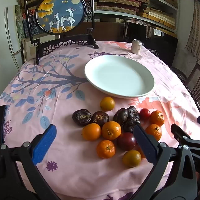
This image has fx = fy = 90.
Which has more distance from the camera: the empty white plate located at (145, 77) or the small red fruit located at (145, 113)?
The empty white plate
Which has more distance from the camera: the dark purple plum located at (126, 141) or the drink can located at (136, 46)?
The drink can
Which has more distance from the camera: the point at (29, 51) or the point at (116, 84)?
The point at (29, 51)
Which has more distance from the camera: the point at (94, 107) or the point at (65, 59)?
The point at (65, 59)
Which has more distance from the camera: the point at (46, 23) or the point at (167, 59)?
The point at (167, 59)
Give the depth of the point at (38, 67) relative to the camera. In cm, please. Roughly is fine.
39 cm
